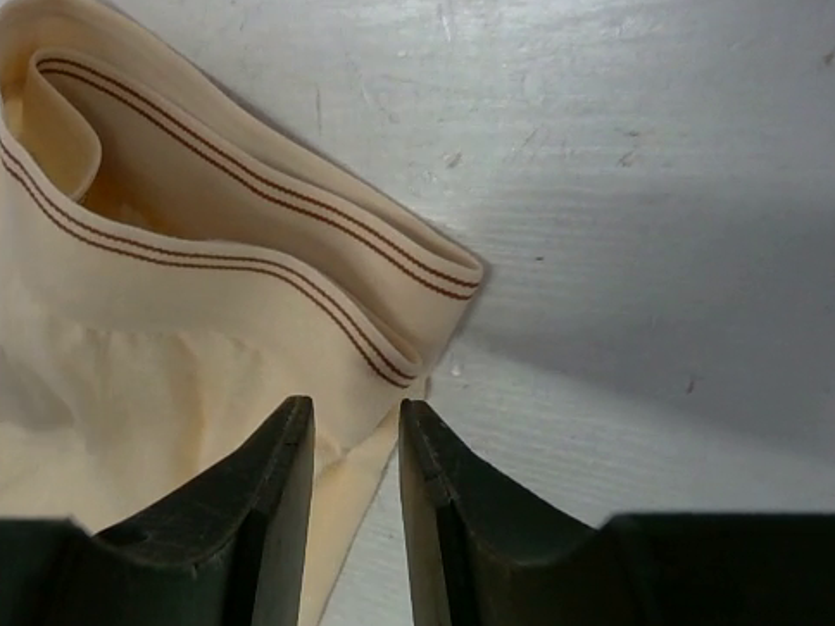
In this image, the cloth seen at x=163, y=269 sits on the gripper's left.
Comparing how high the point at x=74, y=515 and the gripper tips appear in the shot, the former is lower.
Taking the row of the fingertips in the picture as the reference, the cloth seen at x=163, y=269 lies above it.
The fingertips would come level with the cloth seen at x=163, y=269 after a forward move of 2.6 cm.
